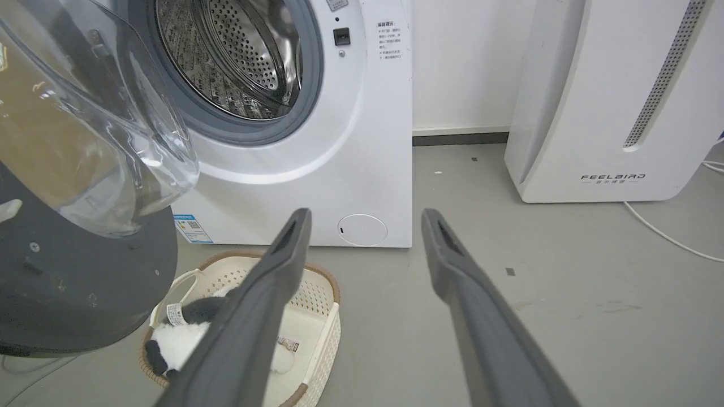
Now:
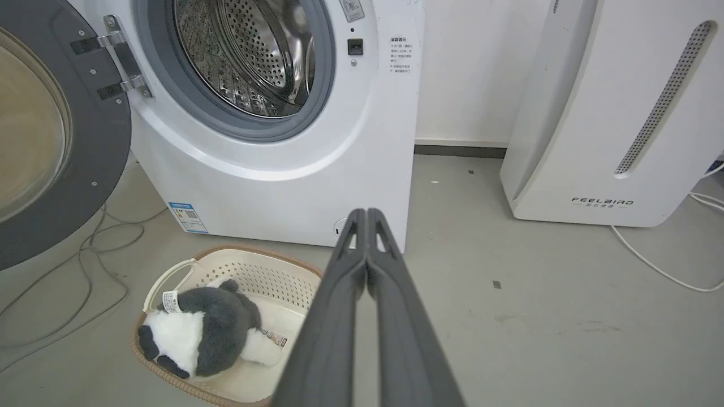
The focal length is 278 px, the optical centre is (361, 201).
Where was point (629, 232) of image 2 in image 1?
[643, 206]
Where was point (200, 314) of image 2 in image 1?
[206, 324]
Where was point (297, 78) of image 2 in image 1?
[290, 79]
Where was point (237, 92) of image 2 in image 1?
[230, 99]
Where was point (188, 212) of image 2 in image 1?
[191, 223]
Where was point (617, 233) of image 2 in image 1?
[631, 208]
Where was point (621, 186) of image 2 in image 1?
[631, 159]
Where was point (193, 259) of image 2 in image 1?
[197, 269]
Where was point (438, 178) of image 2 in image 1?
[441, 168]
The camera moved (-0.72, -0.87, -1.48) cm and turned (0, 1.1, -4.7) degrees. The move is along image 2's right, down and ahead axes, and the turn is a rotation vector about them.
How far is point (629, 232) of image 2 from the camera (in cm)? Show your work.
Match in image 1: (643, 206)
Lens distortion: too large to triangulate
Estimated depth ≈ 71.3 cm
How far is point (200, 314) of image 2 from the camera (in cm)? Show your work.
Match in image 1: (206, 324)
Lens distortion: small
Corrected for the turn = (206, 324) rotated by (0, -1.1, 4.7) degrees = (189, 312)
Shift in x = 189 - 200 = -11 px
Pixels from centre = 189 - 361 = -172 px
Depth = (focal length * move right - pixels from centre * move ahead) / shift = (278 * (-0.72) - (-172) * (-1.48)) / (-11) = (-200.16 - 254.56) / (-11) = -454.72 / (-11) = 41.3 cm
